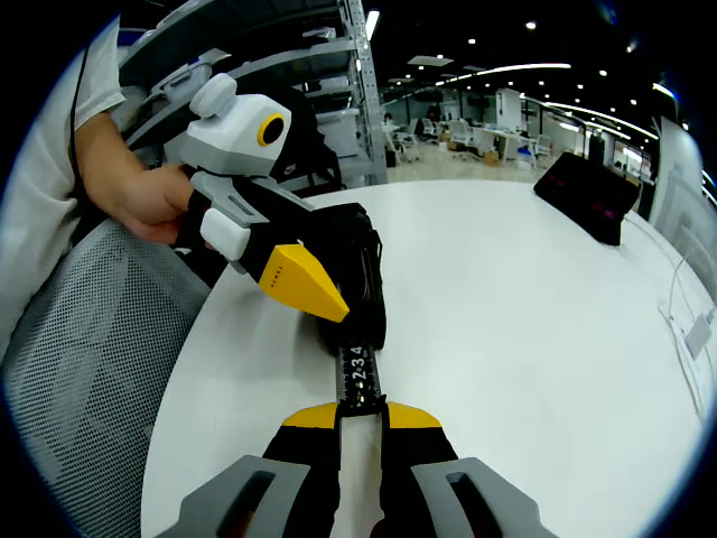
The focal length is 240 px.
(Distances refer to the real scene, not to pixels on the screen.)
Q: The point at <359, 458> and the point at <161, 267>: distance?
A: roughly 282 mm
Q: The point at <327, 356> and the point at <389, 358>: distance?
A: roughly 43 mm
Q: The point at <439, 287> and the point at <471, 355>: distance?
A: roughly 73 mm
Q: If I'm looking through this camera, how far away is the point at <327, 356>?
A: Looks like 162 mm.
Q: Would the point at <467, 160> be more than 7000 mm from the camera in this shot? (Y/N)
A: N.
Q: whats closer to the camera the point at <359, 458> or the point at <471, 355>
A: The point at <359, 458>.
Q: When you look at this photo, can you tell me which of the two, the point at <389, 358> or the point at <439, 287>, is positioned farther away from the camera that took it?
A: The point at <439, 287> is farther.
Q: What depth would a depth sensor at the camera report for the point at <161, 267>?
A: Depth: 207 mm.
